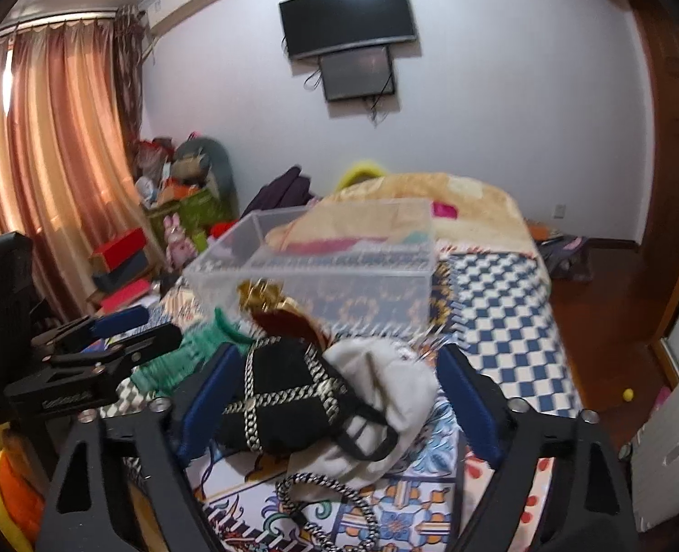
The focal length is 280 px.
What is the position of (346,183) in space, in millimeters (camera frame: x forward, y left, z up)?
(1653, -41, 561)

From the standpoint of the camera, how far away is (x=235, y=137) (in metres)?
1.651

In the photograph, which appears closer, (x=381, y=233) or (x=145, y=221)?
(x=381, y=233)

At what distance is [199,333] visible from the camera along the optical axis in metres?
0.224

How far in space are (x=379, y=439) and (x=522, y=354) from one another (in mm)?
148

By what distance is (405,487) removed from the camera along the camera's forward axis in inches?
5.39

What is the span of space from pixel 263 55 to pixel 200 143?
0.742 m

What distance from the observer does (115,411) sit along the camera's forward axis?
0.205 metres

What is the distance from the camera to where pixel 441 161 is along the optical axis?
146.1 centimetres

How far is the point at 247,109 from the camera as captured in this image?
1530mm

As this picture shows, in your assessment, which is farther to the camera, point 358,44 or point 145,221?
point 145,221

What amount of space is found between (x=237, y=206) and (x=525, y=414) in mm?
2118

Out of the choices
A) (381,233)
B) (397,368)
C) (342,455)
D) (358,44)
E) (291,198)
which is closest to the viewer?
(342,455)

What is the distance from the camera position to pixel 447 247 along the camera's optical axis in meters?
0.453

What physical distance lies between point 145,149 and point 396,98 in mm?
1793

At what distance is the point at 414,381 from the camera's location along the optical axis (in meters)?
0.165

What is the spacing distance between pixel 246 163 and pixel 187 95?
766mm

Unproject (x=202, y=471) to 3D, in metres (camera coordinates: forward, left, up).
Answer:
(0.157, 0.104, -0.150)

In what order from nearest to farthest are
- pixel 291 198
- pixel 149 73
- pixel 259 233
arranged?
pixel 259 233
pixel 291 198
pixel 149 73

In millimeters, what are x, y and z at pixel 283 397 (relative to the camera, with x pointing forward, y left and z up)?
(152, 33, -71)

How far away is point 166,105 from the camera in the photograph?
1.580 meters

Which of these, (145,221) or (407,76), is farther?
(145,221)

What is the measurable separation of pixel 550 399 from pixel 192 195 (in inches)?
72.32
